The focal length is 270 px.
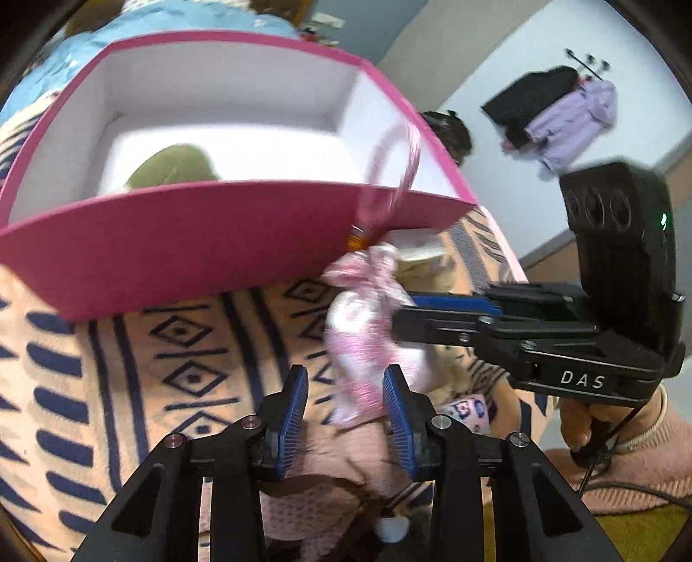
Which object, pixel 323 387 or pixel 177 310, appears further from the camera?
pixel 323 387

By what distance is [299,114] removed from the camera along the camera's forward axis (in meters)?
0.28

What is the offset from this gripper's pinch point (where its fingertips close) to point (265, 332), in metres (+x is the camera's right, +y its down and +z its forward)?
(-0.056, -0.016, 0.046)

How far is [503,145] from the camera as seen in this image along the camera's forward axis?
3.781ft

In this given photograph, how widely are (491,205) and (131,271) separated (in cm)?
168.9

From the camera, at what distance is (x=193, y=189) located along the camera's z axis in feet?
0.27

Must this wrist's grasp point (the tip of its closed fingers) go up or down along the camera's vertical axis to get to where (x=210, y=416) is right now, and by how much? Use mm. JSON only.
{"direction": "down", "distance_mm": 33}

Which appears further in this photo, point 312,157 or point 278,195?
point 312,157

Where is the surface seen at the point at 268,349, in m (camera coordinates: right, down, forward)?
(-0.053, 0.030, 0.173)

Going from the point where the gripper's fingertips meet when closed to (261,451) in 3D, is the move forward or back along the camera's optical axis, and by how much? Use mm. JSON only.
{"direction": "back", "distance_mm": 65}

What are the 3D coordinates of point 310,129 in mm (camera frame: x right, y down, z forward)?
(-46, -218, 277)

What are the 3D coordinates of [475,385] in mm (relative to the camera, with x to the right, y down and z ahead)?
(135, 85, 250)

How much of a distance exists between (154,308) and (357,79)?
1.098 ft

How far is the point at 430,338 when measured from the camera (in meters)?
0.12

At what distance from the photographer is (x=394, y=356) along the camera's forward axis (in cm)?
13.3

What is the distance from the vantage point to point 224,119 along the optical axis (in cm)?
21.8

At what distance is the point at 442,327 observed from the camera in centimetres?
11.9

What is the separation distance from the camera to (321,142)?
0.908 feet

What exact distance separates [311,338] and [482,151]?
5.550 ft

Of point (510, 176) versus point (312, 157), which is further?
point (510, 176)

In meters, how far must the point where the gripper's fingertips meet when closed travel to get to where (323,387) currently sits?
0.06

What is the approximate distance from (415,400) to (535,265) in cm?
155.9

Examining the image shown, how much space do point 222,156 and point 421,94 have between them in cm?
201.7

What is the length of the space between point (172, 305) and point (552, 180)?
1621 mm

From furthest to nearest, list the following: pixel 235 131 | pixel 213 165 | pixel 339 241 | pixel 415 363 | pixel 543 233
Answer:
pixel 543 233, pixel 235 131, pixel 213 165, pixel 339 241, pixel 415 363

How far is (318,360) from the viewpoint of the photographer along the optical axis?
0.19 m

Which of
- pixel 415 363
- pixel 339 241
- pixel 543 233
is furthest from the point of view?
pixel 543 233
